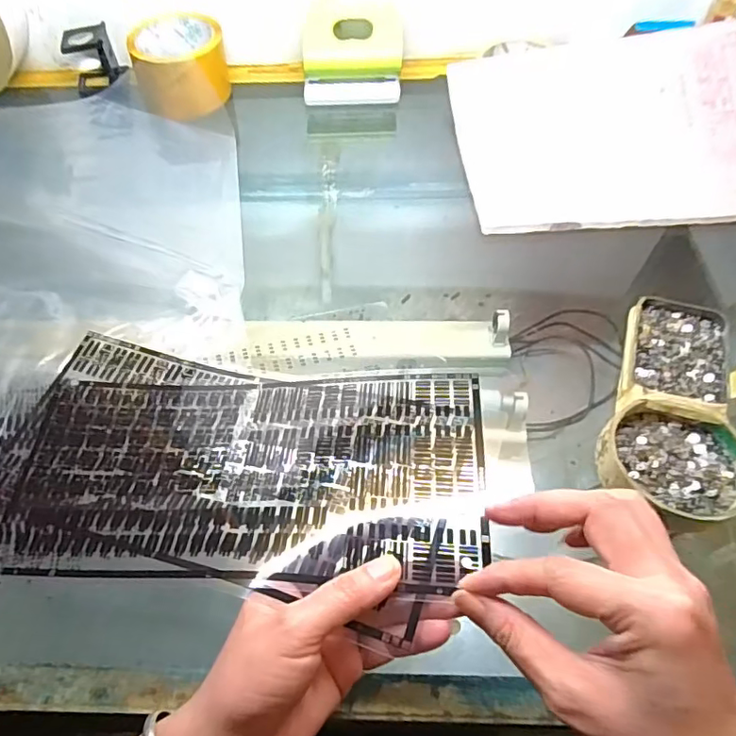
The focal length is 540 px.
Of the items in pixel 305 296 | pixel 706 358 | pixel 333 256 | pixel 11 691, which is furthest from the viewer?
pixel 333 256

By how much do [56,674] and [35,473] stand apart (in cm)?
12.8

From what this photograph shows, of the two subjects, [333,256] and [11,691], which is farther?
[333,256]

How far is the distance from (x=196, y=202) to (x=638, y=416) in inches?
16.02

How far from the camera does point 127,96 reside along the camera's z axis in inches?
23.83

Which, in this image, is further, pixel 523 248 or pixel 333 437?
pixel 523 248

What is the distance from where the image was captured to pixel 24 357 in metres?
0.389

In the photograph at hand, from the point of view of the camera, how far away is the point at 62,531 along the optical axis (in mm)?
310

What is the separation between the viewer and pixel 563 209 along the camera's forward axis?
0.506m

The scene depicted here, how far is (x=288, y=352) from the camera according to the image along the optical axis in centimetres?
39.8

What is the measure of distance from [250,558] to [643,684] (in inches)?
7.05

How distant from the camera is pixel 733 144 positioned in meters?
0.560

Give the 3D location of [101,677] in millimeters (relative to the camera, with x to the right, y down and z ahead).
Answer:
(-149, 172, 273)

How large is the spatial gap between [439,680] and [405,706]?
0.075 ft

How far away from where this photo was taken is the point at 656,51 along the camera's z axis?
60.2 cm

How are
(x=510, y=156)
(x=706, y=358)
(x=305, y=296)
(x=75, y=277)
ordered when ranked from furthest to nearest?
(x=305, y=296) → (x=510, y=156) → (x=75, y=277) → (x=706, y=358)

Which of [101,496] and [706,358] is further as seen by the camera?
[706,358]

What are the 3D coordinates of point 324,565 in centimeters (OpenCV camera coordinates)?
(-2.3, 10.2, 26.7)

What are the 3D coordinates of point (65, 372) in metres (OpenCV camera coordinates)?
(-0.222, 0.004, 0.380)

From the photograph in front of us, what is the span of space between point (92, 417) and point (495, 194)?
387 millimetres

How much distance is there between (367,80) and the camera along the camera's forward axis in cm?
59.8

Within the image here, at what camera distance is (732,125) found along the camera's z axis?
22.32 inches

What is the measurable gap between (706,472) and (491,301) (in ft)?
1.190
